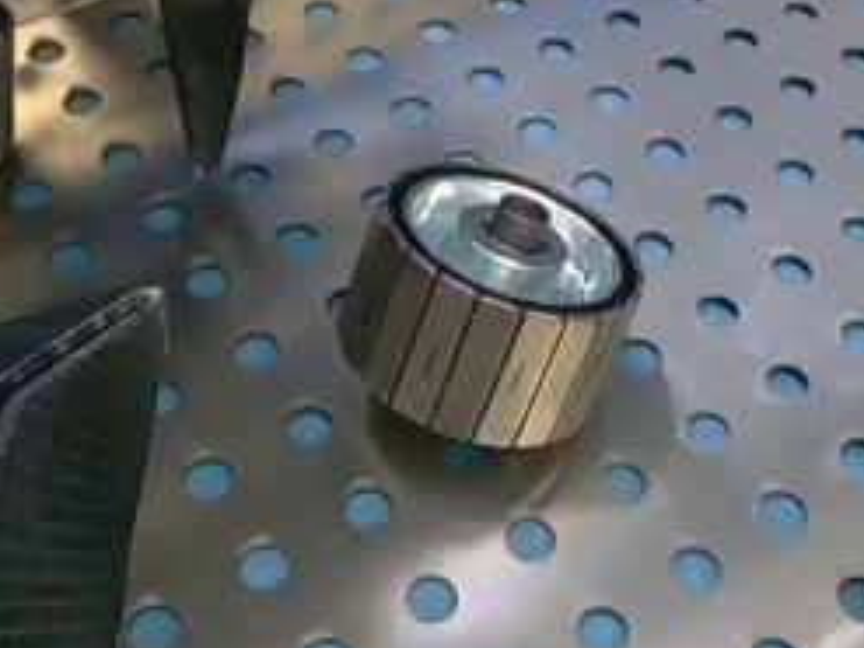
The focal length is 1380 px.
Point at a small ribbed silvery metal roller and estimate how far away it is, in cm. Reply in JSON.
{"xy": [494, 292], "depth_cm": 16.7}
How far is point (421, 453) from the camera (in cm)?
18.9
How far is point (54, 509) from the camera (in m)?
0.078
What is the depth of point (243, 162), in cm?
22.5
